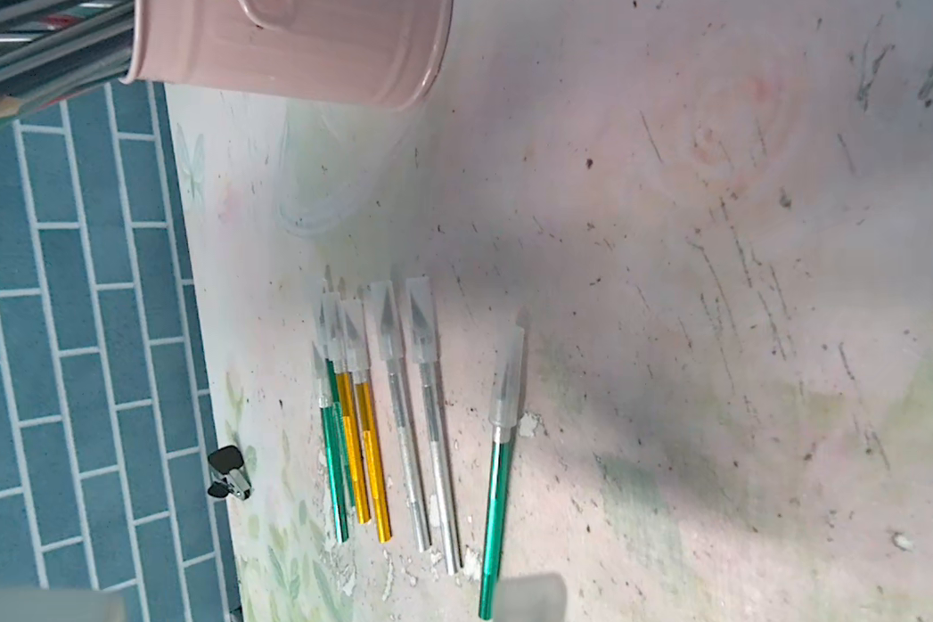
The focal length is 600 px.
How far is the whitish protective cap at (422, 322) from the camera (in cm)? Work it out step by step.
Actual size ~ 4.0 cm
Edge pixels: (417, 277), (427, 362)
Size in the image = sqrt((427 - 417)**2 + (362 - 277)**2) = 86 px
Distance = focal length * actual size / size in the image = 600 * 4.0 / 86 = 27.9 cm
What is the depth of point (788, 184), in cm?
16.3
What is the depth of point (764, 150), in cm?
16.7
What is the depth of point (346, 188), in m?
0.35
